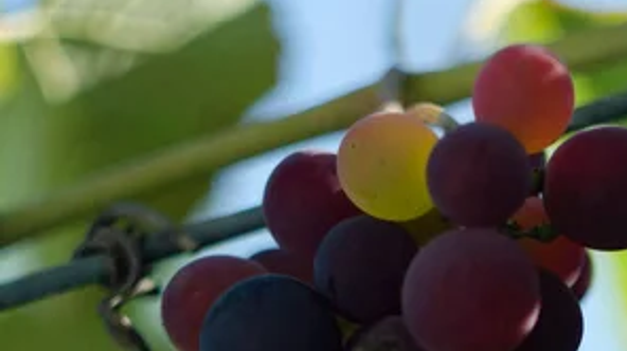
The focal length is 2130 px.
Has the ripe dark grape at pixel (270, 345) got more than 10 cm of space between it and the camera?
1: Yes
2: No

1: Yes

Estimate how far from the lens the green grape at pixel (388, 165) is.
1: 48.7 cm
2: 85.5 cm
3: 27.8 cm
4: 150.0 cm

3: 27.8 cm

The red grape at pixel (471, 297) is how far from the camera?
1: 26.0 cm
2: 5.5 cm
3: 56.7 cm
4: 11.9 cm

1: 26.0 cm

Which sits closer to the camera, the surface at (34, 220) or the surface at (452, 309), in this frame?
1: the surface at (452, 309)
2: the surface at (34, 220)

1: the surface at (452, 309)

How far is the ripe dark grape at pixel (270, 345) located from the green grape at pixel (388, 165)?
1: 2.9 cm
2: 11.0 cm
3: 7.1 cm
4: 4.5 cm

1: 2.9 cm

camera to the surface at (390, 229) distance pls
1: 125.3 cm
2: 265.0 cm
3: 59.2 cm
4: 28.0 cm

4: 28.0 cm

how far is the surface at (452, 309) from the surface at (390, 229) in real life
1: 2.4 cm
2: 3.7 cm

1: 2.4 cm

